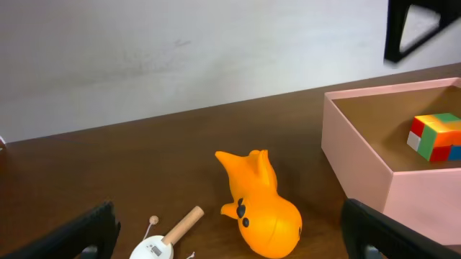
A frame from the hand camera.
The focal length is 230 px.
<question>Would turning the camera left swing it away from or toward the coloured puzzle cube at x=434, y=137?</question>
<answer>away from</answer>
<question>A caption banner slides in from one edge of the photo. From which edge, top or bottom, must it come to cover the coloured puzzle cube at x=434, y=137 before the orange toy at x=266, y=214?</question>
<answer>top</answer>
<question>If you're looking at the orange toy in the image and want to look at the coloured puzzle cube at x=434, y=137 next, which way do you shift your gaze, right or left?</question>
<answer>right</answer>
